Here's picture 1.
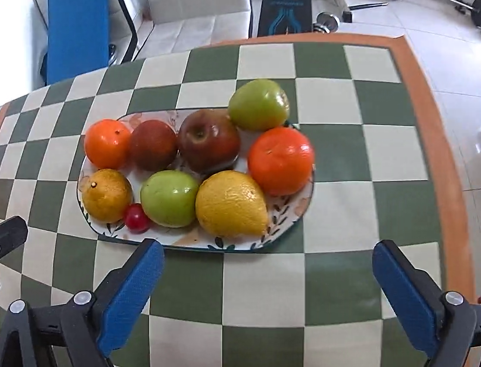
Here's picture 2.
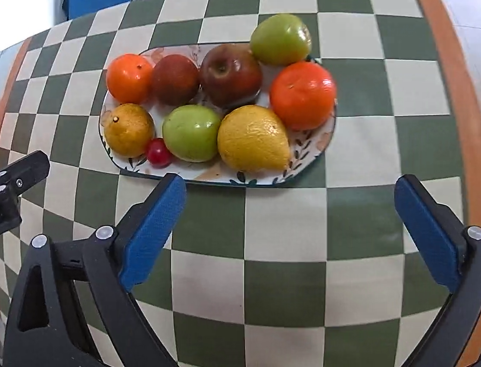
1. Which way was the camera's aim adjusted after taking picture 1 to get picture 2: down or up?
down
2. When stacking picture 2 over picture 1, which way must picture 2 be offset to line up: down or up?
down
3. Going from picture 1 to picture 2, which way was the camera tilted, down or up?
down
